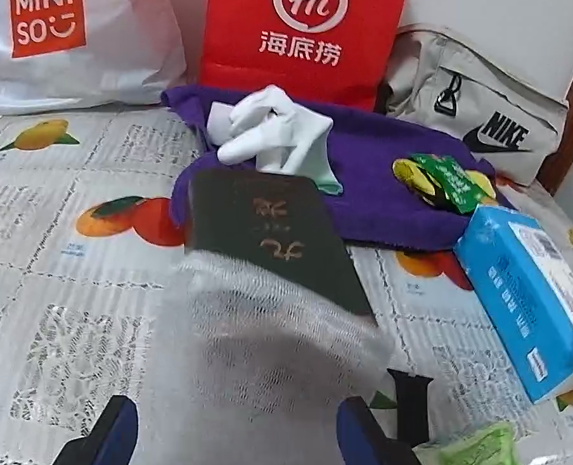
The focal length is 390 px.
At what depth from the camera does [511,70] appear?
50.1cm

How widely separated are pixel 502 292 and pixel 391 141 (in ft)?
0.87

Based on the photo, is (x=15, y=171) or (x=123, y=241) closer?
(x=123, y=241)

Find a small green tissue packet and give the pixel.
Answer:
(482, 463)

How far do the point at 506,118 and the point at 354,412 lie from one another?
559 millimetres

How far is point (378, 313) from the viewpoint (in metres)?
0.26

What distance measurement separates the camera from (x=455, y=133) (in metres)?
0.51

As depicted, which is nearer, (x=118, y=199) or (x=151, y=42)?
(x=118, y=199)

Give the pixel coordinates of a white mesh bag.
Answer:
(276,333)

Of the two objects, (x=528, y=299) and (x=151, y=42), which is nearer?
(x=528, y=299)

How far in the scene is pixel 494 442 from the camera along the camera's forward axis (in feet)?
0.54

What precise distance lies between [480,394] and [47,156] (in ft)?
1.33

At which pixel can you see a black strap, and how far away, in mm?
(412, 406), 203 mm

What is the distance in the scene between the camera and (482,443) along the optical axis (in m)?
0.16

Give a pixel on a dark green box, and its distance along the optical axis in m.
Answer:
(276, 238), 0.187 m

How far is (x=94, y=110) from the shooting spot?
1.290 feet

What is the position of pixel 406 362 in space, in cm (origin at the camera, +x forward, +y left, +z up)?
(23.0, -7.8, -7.9)

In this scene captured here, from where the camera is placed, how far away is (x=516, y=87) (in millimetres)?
498

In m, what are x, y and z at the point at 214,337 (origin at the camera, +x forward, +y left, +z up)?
(0.141, 0.027, -0.040)

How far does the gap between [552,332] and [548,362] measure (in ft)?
0.07

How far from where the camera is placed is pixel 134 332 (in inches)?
7.72
